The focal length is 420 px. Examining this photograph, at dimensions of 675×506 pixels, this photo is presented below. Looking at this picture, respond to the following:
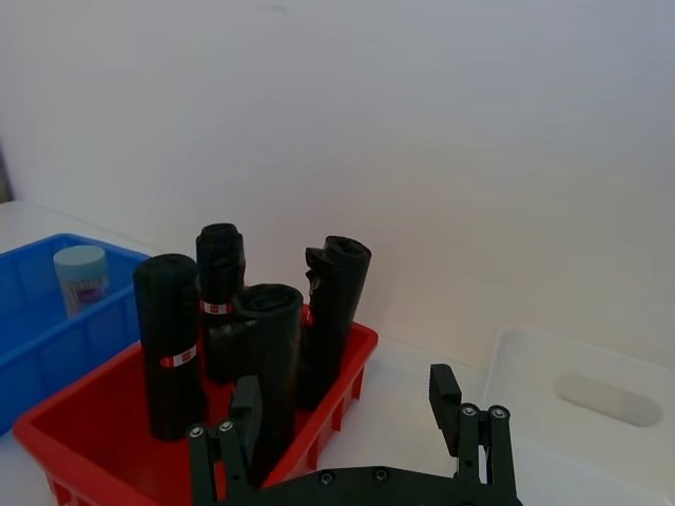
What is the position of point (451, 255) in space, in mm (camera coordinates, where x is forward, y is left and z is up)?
(445, -125, -2)

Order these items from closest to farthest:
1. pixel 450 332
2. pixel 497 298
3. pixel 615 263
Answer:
1. pixel 615 263
2. pixel 497 298
3. pixel 450 332

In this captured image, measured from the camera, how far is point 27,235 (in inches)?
25.79

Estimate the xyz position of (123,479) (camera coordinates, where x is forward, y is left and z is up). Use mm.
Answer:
(316, 163, -174)

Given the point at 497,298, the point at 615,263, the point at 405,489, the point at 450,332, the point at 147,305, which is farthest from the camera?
the point at 450,332

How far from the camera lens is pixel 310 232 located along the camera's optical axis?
0.521m

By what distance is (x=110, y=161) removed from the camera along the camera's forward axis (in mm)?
638

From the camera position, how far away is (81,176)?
0.682m

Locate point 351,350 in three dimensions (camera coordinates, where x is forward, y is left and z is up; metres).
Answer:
(0.393, -0.015, -0.092)

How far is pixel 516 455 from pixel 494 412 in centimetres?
27.5

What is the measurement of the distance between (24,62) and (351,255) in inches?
25.43

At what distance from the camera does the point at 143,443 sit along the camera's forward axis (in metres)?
0.345

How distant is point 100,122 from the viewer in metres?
0.614

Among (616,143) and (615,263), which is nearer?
(616,143)

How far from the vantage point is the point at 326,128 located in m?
0.459

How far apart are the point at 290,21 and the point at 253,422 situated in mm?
416

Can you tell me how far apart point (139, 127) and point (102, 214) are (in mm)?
194

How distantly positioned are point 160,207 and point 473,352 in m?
0.485

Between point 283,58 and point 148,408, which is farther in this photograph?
point 283,58

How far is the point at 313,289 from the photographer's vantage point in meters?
0.360

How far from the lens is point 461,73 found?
37.6 cm

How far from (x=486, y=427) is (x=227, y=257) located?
0.263 metres

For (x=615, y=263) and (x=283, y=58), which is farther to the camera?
(x=283, y=58)
